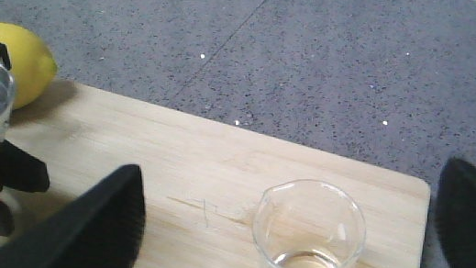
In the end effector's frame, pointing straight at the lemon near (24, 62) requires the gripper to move down.
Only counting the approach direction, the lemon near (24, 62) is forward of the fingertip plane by 20 centimeters.
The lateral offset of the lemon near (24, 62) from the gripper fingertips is 19 centimeters to the left.
